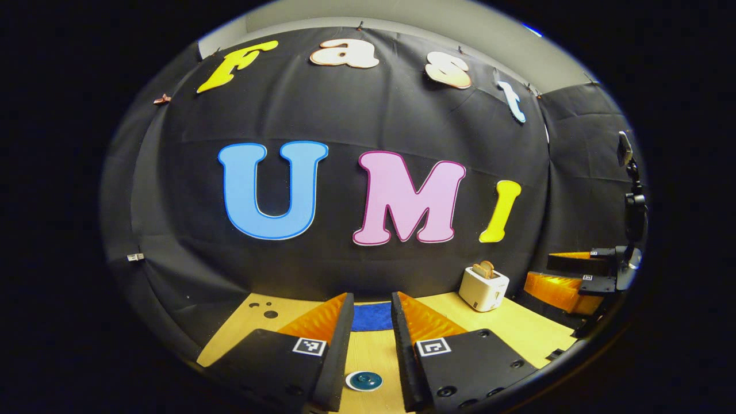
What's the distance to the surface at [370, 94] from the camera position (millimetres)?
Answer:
480
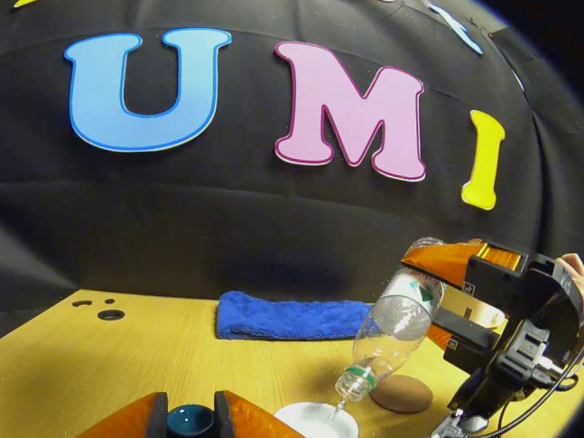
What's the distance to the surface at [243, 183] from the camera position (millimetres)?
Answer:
531
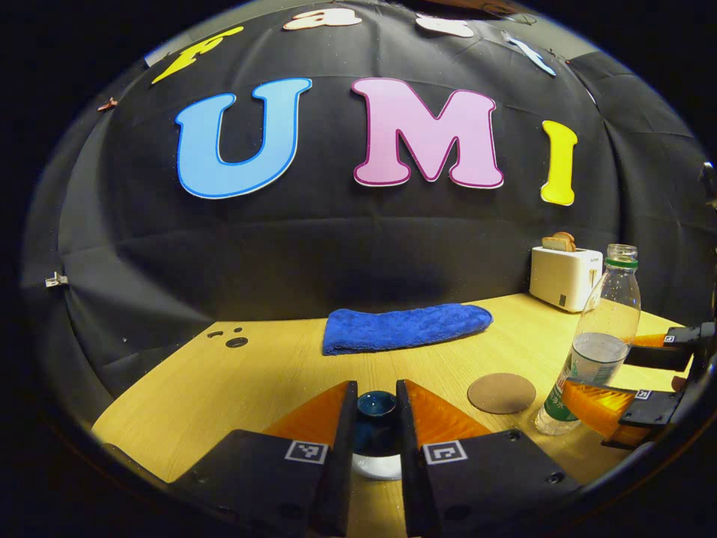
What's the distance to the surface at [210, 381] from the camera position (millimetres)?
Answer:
311
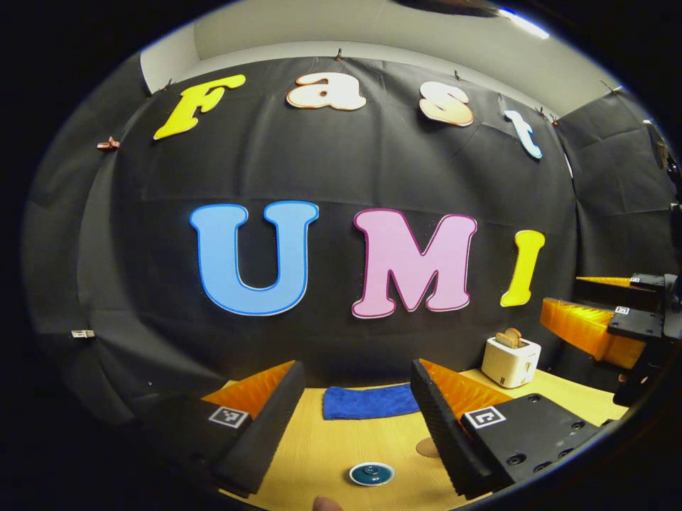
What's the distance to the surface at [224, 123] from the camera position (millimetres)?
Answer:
529
